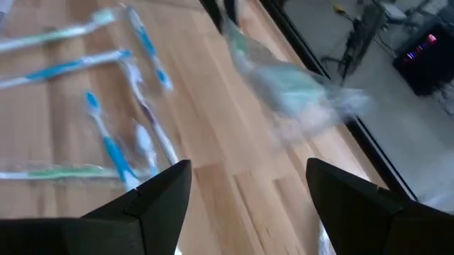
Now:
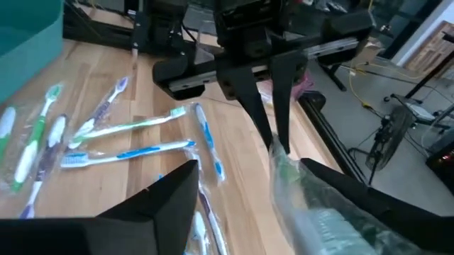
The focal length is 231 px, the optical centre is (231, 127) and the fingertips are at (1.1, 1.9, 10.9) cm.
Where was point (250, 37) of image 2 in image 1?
out of view
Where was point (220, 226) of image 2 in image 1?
[169, 136]
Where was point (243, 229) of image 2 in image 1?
[199, 138]
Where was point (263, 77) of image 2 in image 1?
out of view
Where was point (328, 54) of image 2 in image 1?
out of view
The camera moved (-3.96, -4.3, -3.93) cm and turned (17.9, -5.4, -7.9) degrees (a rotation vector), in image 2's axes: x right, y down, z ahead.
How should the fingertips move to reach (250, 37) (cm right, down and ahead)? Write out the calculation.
Match in image 1: out of view, so can't triangulate
Depth by eye ≈ 18.7 cm
Right of the camera = (x - centre x) · depth / focal length = (250 - 231) · 18.7 / 231 = 1.5 cm
Down from the camera = (y - centre y) · depth / focal length = (37 - 127) · 18.7 / 231 = -7.3 cm
From the fingertips = (right, down, depth) - fingertips = (1.5, -7.3, 18.7) - (1.1, 1.9, 10.9) = (0.4, -9.2, 7.8) cm
Between the fingers? no
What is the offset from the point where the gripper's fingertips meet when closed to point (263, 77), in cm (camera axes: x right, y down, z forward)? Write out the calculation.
Match in image 1: out of view, so can't triangulate
Depth by eye ≈ 22.3 cm
Right of the camera = (x - centre x) · depth / focal length = (263 - 231) · 22.3 / 231 = 3.1 cm
Down from the camera = (y - centre y) · depth / focal length = (77 - 127) · 22.3 / 231 = -4.8 cm
From the fingertips = (right, down, depth) - fingertips = (3.1, -4.8, 22.3) - (1.1, 1.9, 10.9) = (2.0, -6.7, 11.4) cm
Between the fingers? no
